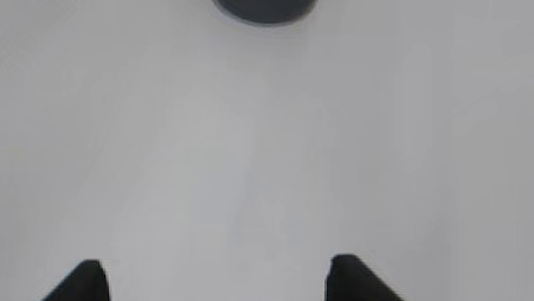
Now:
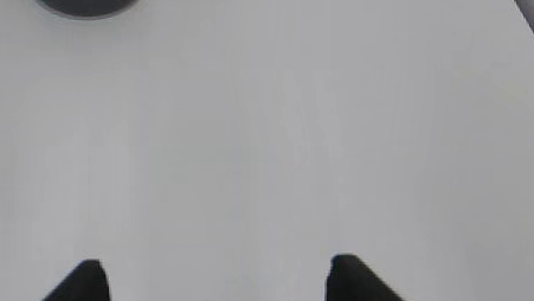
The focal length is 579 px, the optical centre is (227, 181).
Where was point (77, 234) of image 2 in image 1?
[203, 228]
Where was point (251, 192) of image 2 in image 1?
[383, 229]
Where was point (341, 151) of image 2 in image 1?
[490, 209]
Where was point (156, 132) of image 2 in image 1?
[299, 146]
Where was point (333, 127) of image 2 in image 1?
[486, 182]
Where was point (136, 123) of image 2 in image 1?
[281, 134]
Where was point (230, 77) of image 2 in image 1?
[385, 107]
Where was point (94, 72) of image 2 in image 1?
[251, 76]
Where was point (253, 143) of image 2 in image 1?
[396, 180]
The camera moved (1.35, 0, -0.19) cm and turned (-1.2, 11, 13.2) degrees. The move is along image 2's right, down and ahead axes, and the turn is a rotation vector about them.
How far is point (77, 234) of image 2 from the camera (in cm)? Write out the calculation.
Same point in image 1: (203, 228)
Lens distortion: small
Corrected for the turn = (203, 228) rotated by (1.2, -11, -13.2) degrees = (101, 234)
Shift in x = 101 - 77 = 24 px
Pixels from centre = 101 - 227 = -126 px
Depth = (focal length * move right - pixels from centre * move ahead) / shift = (579 * 1.35 - (-126) * (-0.19)) / 24 = (781.65 - 23.94) / 24 = 757.71 / 24 = 31.6 cm
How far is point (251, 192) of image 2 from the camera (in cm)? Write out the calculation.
Same point in image 1: (383, 229)
Lens distortion: small
Corrected for the turn = (383, 229) rotated by (1.2, -11, -13.2) degrees = (274, 192)
Shift in x = 274 - 251 = 23 px
Pixels from centre = 274 - 227 = 47 px
Depth = (focal length * move right - pixels from centre * move ahead) / shift = (579 * 1.35 - 47 * (-0.19)) / 23 = (781.65 - (-8.93)) / 23 = 790.58 / 23 = 34.4 cm
